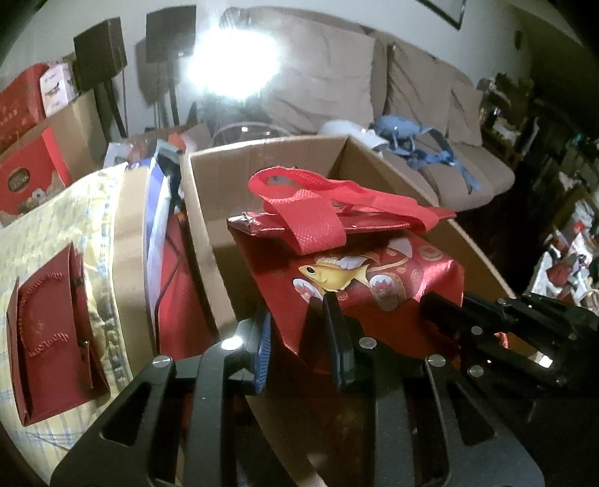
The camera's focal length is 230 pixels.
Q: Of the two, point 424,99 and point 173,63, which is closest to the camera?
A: It's point 173,63.
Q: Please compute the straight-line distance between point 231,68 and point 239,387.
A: About 86.7cm, straight-line.
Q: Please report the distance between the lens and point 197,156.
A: Looks like 22.5cm.
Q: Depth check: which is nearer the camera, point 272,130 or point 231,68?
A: Point 272,130 is in front.
